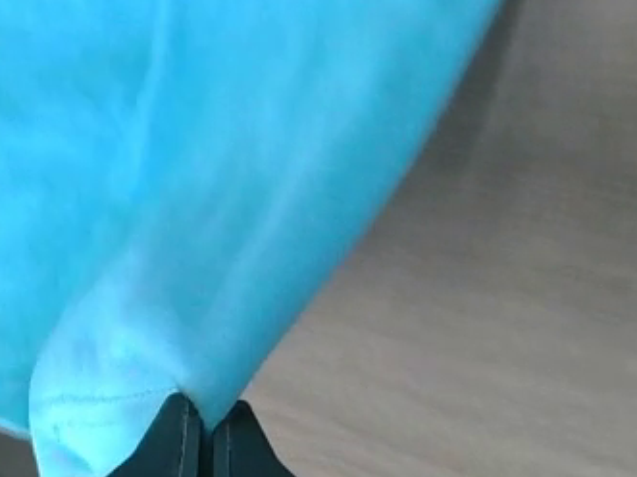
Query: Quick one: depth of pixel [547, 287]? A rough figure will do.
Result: 21 cm.
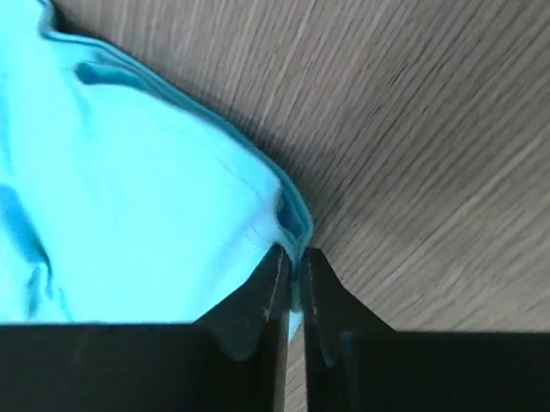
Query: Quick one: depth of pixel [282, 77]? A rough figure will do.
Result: 15 cm.
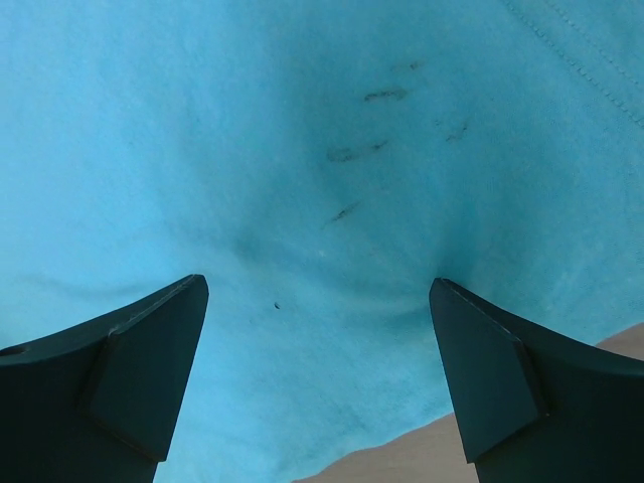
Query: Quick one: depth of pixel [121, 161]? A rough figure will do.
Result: 17 cm.
